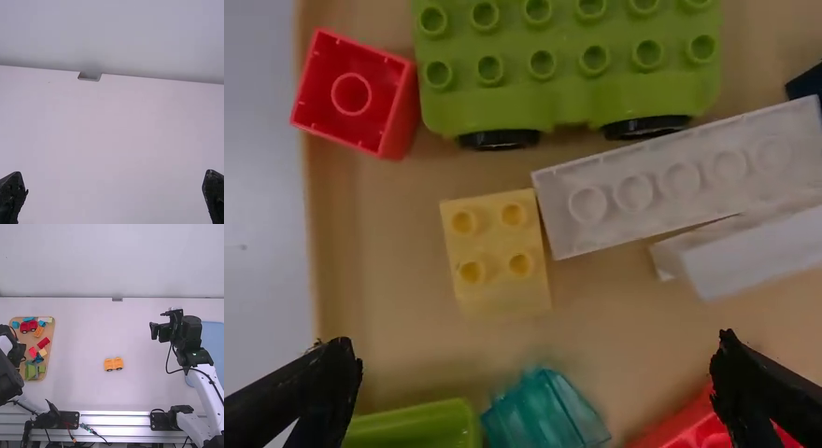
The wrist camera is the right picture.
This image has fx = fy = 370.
<question>Can I get the width of the pale yellow two-by-two brick at (497,251)?</question>
<answer>Around 1.2 in.</answer>
<question>distance the long white brick at (672,176) and the pale yellow two-by-two brick at (497,251)</question>
<answer>Around 2.6 in.</answer>
<question>the depth at the pale yellow two-by-two brick at (497,251)?</question>
<answer>Around 4.7 in.</answer>
